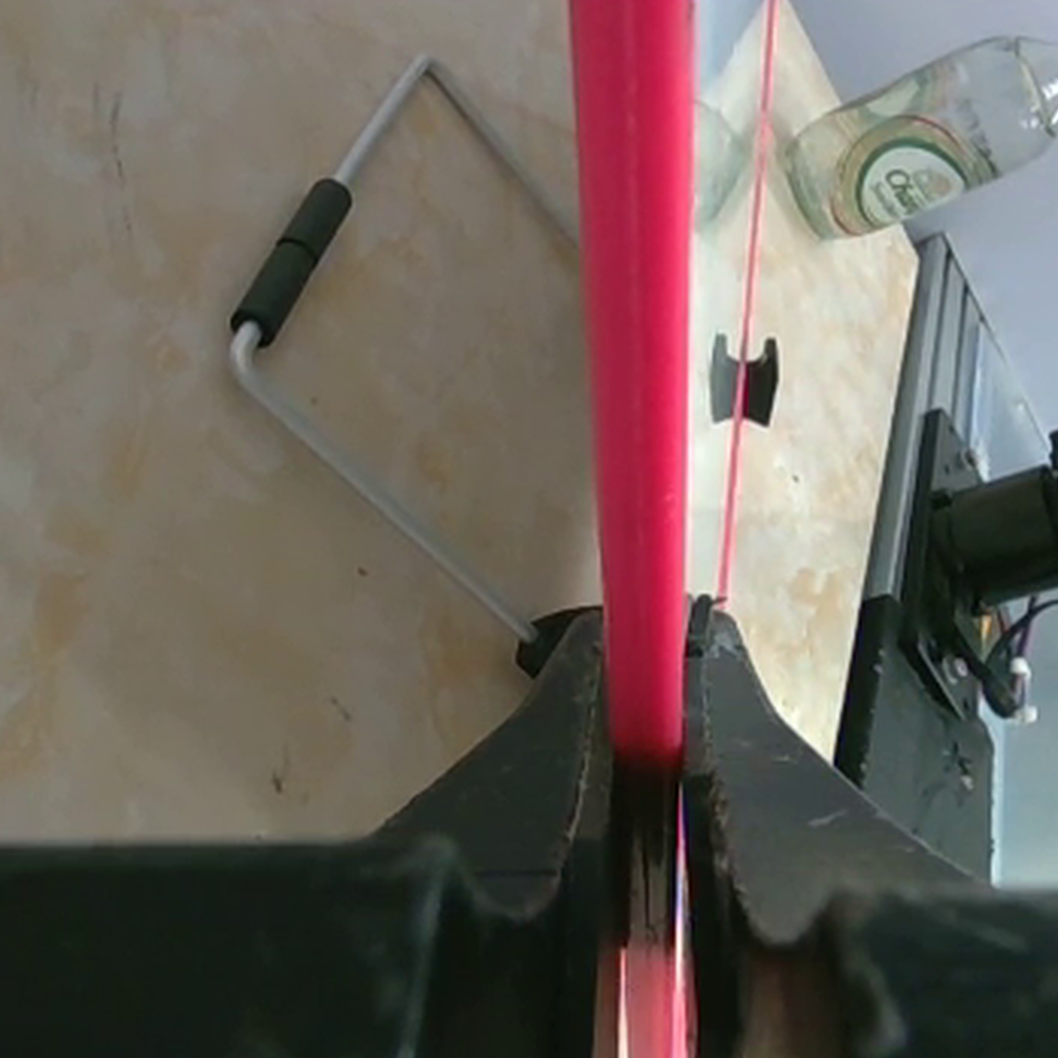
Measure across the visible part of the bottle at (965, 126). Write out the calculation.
True size ≈ 6.4 cm
Edges: (934, 61), (990, 178)
Size in the image = √((990 − 934)² + (178 − 61)²) = 130 px
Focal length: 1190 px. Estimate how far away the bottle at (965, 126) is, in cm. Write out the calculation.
Distance from the camera = focal length × true size / size in the image = 1190 × 6.4 / 130 = 58.6 cm
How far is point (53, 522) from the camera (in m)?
0.209
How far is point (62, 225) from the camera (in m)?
0.228
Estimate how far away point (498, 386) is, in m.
0.335
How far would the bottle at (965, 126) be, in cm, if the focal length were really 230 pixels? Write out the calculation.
Distance from the camera = focal length × true size / size in the image = 230 × 6.4 / 130 = 11.3 cm
